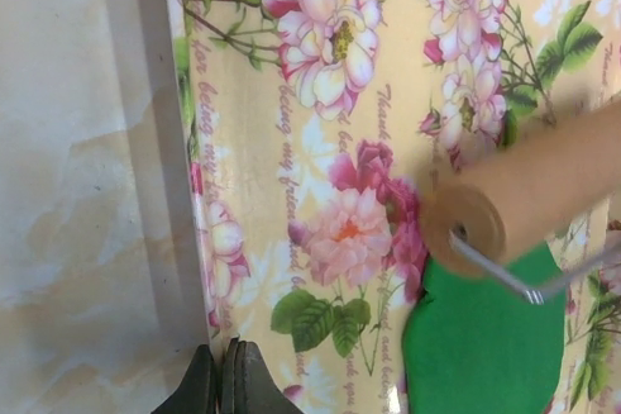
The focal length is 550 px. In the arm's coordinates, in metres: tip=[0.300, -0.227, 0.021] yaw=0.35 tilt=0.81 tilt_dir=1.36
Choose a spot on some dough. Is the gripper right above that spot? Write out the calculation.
Dough: at (483, 348)
Going straight down, the gripper lands at: (220, 350)
Offset right in the picture ≈ 0.108 m
Offset up in the picture ≈ -0.016 m
Picture right, in the arm's axes = (cos(yaw), sin(yaw)) = (cos(0.35), sin(0.35)) = (0.939, 0.343)
Picture up, in the arm's axes = (-sin(yaw), cos(yaw)) = (-0.343, 0.939)
Move = offset right * picture right + offset up * picture up = 0.108 * (0.939, 0.343) + (-0.016) * (-0.343, 0.939) = (0.107, 0.022) m
Target = tip + move = (0.300, -0.227) + (0.107, 0.022) = (0.407, -0.205) m
Distance to move = sqrt(0.107^2 + 0.022^2) = 0.109 m
Lined up (within 0.02 m)? 0.109 >= 0.02, so no
